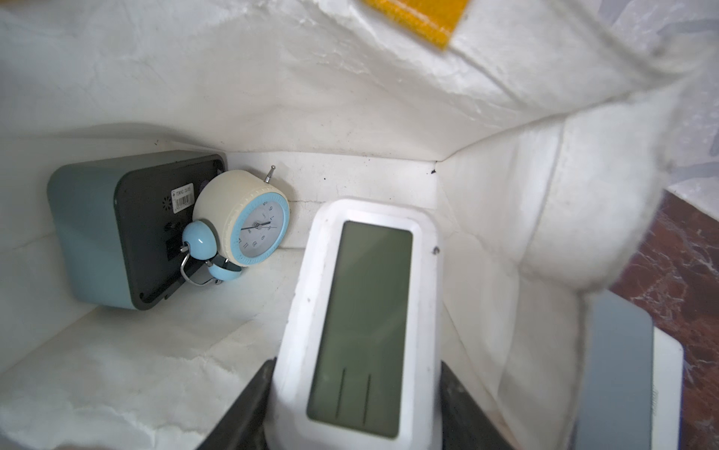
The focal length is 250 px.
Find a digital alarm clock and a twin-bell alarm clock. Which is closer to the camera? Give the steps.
Digital alarm clock: pixel (355, 377), depth ≈ 7.8 cm
Twin-bell alarm clock: pixel (236, 230), depth ≈ 22.7 cm
Depths: 7.8 < 22.7
Answer: digital alarm clock
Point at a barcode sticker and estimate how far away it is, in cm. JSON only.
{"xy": [183, 194], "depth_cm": 21.9}
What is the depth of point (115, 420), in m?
0.139
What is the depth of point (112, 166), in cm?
16.8
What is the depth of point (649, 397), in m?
0.156
